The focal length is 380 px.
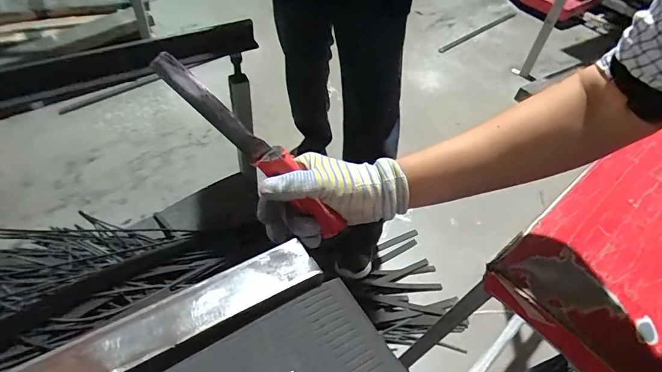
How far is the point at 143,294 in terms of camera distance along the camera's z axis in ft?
3.62

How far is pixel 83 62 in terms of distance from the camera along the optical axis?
0.85 metres

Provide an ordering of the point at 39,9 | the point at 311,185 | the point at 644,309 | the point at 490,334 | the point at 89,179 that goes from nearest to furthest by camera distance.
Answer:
the point at 311,185
the point at 644,309
the point at 490,334
the point at 89,179
the point at 39,9

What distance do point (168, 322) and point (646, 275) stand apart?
0.49 metres

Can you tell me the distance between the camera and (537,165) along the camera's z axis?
1.200 ft

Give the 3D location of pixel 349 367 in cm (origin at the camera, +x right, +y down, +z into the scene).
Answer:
(1.3, 12.7, 26.6)

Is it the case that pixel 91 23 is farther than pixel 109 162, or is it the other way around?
pixel 91 23

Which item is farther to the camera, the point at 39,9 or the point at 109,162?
the point at 39,9

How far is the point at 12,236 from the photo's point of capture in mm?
1361

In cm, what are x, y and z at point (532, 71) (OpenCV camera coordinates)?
(122.0, -69.5, 229.7)

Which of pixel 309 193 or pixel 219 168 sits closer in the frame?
pixel 309 193

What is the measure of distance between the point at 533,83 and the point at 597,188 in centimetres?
204.6

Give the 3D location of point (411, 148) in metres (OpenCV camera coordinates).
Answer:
(0.430, -0.200, 2.014)

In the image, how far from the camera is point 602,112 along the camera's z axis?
33.2 cm

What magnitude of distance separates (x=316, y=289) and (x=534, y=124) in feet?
0.82

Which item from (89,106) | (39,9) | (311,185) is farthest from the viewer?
(39,9)

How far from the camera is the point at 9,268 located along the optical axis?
1253 millimetres

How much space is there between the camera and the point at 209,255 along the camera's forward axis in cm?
120.8

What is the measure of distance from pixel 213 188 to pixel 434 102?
1295mm

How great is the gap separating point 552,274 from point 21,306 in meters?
1.39

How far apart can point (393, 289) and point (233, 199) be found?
2.288ft

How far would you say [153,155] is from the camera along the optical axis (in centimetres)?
169.4

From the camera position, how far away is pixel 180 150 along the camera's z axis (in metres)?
1.70
